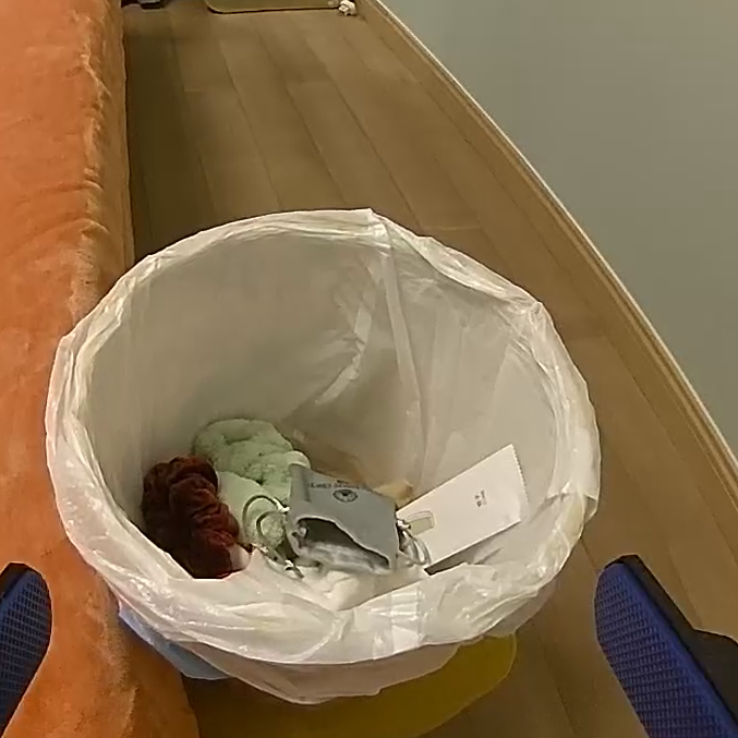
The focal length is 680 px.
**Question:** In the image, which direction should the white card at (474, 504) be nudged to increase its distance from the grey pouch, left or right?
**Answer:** Right

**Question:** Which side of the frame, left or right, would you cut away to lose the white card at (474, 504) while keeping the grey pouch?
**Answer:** Right

